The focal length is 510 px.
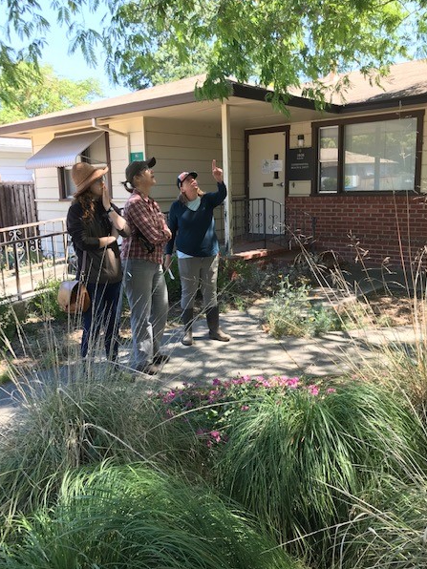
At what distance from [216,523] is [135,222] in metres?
2.86

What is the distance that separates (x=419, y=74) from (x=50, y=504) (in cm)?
1025

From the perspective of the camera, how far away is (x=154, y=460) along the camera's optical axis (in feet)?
8.30

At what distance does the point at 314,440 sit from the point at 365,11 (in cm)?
565

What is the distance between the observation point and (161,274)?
458 centimetres

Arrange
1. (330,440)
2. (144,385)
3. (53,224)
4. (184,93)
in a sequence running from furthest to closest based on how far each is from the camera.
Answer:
(53,224) → (184,93) → (144,385) → (330,440)

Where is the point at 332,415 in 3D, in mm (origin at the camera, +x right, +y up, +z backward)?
(599, -659, -2545)

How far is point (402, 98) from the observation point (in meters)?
8.31

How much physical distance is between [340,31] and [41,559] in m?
6.24

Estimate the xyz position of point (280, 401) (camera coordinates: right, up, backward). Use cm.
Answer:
(38, -66, -286)

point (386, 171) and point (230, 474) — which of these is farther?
point (386, 171)

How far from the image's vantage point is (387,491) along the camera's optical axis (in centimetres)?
227

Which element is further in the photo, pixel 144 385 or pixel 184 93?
pixel 184 93

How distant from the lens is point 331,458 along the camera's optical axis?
96.0 inches

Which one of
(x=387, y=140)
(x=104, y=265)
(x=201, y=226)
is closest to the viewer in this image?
(x=104, y=265)

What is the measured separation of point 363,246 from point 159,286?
618cm

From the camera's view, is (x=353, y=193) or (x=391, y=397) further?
(x=353, y=193)

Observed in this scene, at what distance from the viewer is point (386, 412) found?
2.58 meters

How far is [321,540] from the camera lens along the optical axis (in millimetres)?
2312

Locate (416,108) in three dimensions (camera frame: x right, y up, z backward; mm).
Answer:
(3543, 3069, -8793)

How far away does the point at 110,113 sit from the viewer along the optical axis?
29.0ft

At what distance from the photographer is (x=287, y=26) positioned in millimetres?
6109

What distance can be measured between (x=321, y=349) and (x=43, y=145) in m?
9.38
